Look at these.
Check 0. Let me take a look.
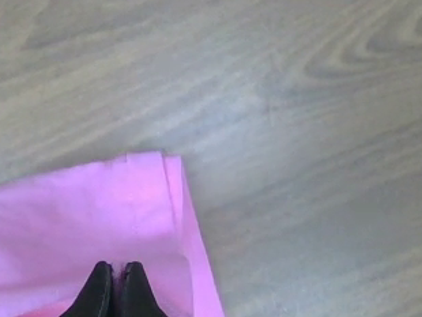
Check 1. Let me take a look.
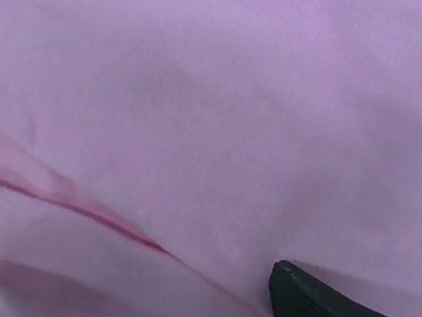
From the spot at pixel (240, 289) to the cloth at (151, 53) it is 0.07 m.
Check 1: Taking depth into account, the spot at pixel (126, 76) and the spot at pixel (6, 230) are 0.06 m apart.
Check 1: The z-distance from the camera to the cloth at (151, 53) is 0.15 m.
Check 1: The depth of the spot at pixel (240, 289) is 0.15 m.
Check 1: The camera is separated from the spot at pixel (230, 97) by 0.15 m.
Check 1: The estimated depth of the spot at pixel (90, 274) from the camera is 0.15 m.
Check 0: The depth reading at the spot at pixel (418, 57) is 0.24 m.
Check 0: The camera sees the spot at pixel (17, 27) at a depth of 0.22 m.
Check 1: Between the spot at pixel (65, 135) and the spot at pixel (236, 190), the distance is 0.05 m.
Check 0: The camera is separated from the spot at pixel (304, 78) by 0.24 m.
